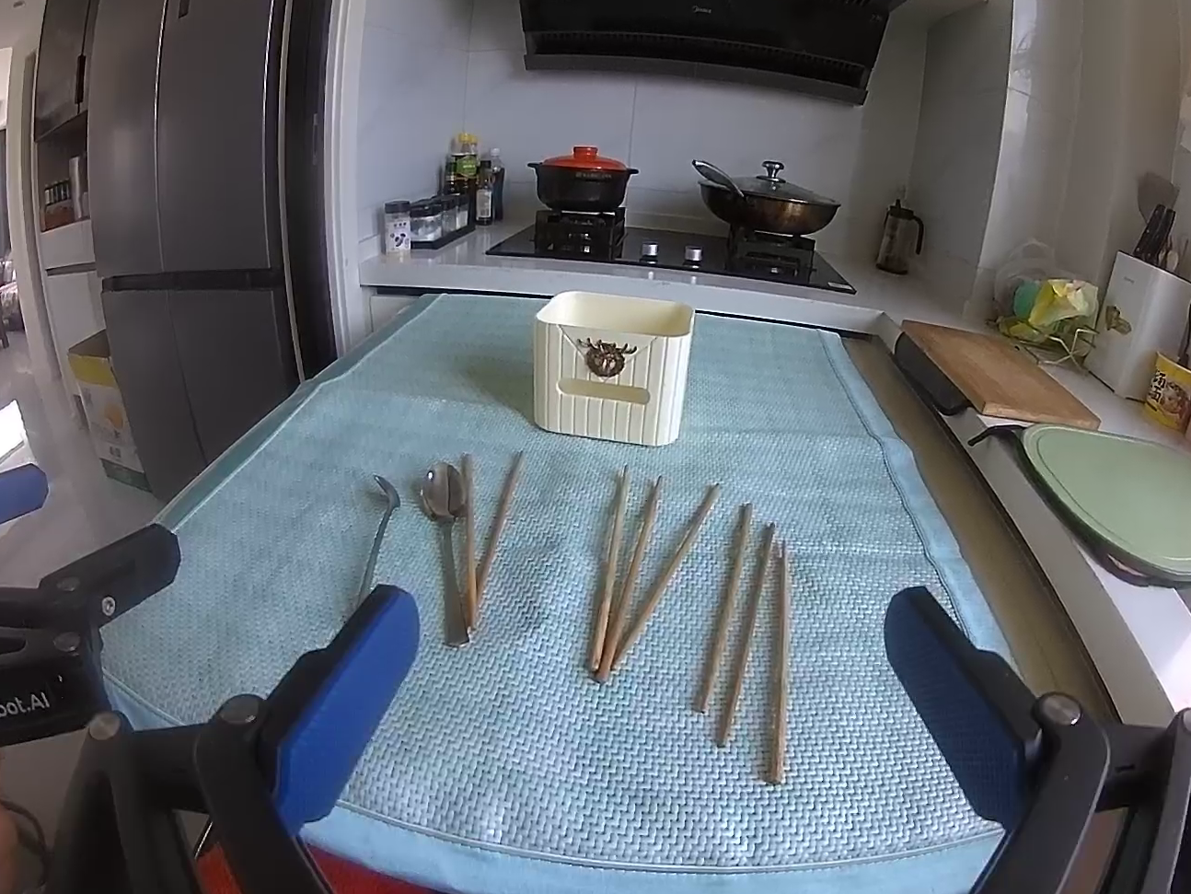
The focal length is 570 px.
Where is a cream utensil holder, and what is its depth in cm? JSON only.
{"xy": [609, 354], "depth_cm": 56.4}
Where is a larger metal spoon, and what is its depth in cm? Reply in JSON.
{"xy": [440, 492], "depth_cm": 47.7}
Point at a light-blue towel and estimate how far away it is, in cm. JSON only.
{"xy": [512, 779], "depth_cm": 26.8}
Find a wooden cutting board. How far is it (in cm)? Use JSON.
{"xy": [992, 371], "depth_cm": 70.1}
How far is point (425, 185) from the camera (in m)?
1.25
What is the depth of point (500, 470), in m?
0.55
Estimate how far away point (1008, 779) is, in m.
0.06
